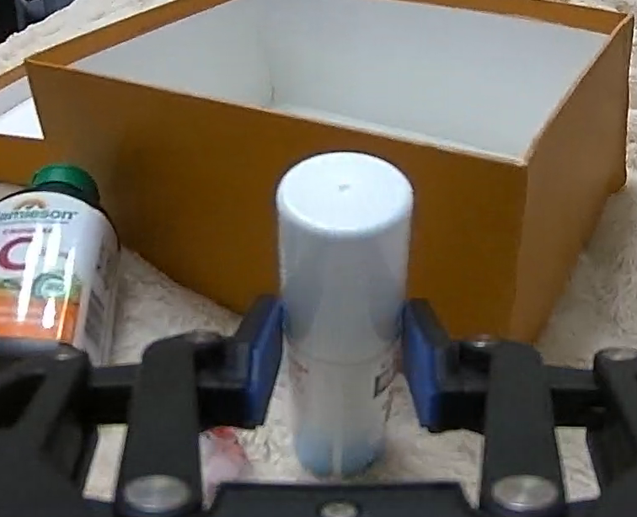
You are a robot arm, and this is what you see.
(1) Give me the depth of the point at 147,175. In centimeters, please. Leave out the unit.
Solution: 30.1
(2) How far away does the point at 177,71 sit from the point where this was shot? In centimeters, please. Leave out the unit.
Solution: 41.7
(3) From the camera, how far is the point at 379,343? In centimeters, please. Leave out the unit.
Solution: 13.6
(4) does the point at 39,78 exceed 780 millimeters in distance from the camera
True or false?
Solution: False.
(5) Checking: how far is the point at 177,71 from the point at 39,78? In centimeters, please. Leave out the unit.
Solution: 11.7
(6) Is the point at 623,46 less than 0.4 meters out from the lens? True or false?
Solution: True.
